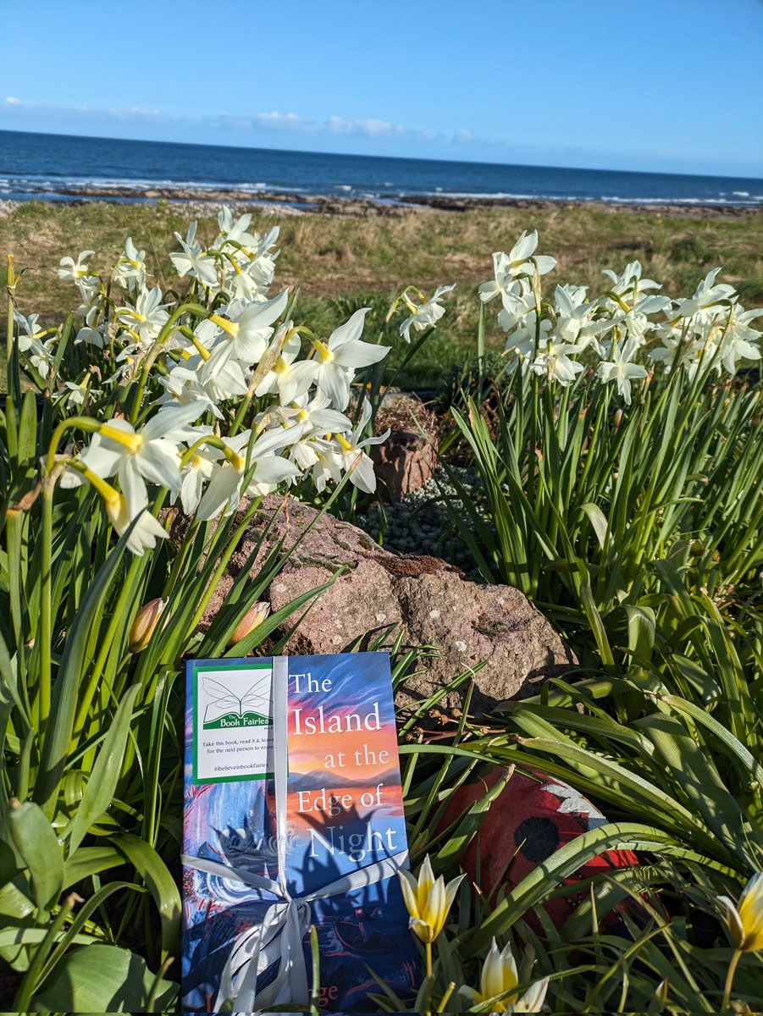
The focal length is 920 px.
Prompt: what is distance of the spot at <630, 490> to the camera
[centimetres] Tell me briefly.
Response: Depth: 84.9 centimeters.

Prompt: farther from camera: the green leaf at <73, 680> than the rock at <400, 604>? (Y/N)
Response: N

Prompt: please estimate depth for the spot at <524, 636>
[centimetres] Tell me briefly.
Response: Depth: 74.4 centimeters.

